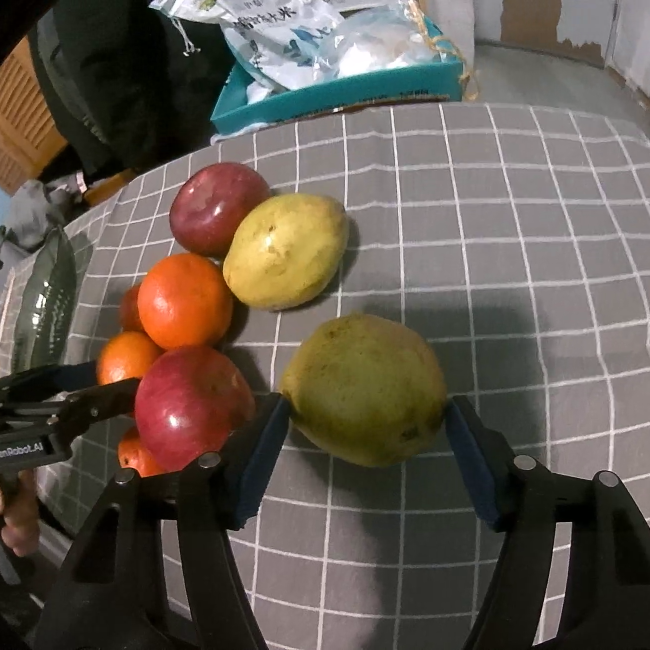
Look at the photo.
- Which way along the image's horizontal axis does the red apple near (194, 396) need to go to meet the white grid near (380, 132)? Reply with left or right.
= right
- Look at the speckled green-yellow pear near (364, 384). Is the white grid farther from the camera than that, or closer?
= farther
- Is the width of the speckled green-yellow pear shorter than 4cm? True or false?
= False
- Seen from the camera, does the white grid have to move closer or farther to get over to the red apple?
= closer
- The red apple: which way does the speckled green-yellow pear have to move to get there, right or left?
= left
